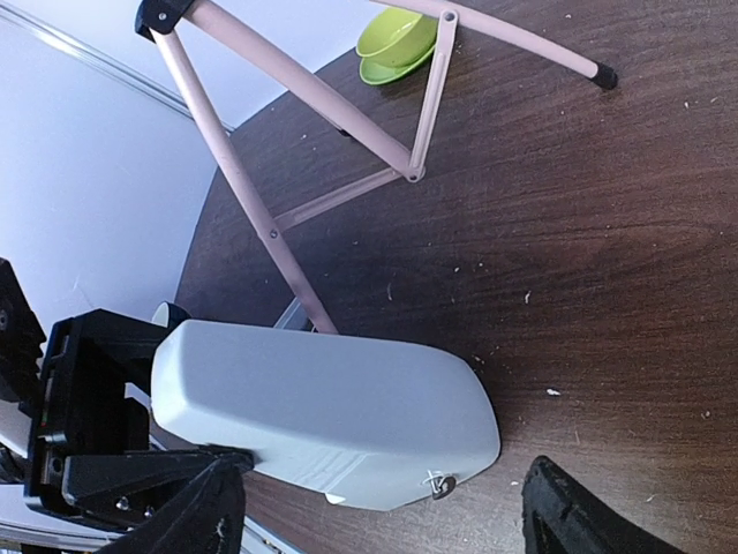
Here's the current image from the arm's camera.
How far from the camera would you say the spot at pixel (x=77, y=143) is?
Approximately 25.0 inches
farther from camera: the spot at pixel (x=476, y=271) than the spot at pixel (x=663, y=292)? Yes or no?
Yes
Which is farther out, the spot at pixel (x=314, y=83) or the spot at pixel (x=456, y=342)?
The spot at pixel (x=456, y=342)
Quick one: depth of the spot at pixel (x=624, y=157)?
Approximately 9.3 inches
